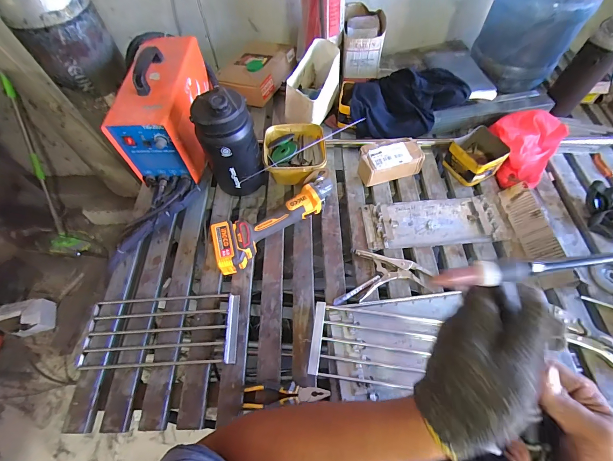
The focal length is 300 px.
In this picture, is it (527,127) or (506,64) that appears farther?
(506,64)

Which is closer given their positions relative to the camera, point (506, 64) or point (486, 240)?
point (486, 240)

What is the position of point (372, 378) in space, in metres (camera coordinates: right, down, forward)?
(0.136, 0.305, 0.621)

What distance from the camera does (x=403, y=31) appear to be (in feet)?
3.813

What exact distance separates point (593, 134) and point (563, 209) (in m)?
0.336

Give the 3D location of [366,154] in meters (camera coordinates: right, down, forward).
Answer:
(0.166, -0.209, 0.826)

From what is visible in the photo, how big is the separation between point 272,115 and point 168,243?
53.6 centimetres

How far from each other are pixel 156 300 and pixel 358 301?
486 millimetres

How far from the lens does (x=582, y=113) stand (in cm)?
97.4

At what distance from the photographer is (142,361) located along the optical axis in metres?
0.652

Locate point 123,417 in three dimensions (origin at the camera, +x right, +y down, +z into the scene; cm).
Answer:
(-36.6, 37.5, 60.4)

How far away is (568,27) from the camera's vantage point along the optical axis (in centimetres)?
84.8

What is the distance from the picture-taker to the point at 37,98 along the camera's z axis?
1081 mm

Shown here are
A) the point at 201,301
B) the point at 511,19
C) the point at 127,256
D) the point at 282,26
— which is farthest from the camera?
the point at 282,26

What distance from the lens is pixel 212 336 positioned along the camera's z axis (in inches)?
27.50

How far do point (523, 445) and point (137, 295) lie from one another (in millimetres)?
763

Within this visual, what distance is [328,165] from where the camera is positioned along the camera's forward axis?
906 mm

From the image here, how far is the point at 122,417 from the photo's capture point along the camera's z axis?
0.606 meters

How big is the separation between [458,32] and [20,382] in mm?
2430

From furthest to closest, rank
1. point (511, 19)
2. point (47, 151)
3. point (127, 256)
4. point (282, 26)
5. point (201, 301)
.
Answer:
point (47, 151), point (282, 26), point (511, 19), point (127, 256), point (201, 301)

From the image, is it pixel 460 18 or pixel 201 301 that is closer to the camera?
pixel 201 301

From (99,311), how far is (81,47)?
658mm

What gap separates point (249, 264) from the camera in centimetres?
75.2
